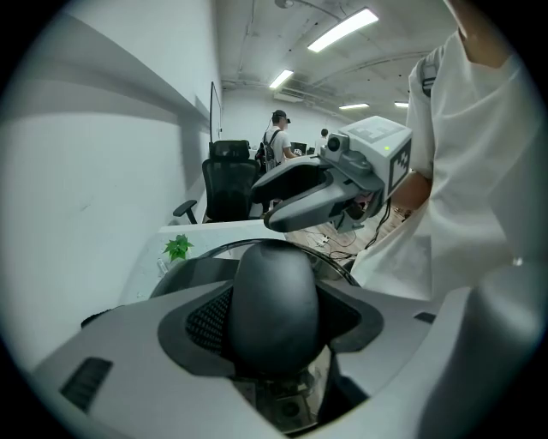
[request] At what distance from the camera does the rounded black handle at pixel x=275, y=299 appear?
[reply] 3.3 in
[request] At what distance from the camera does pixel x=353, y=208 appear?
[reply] 5.9 in
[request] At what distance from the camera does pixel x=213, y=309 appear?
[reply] 2.8 in
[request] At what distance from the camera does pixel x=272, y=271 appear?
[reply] 4.0 in
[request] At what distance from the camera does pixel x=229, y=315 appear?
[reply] 3.3 in
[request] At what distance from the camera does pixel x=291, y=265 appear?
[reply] 4.2 in
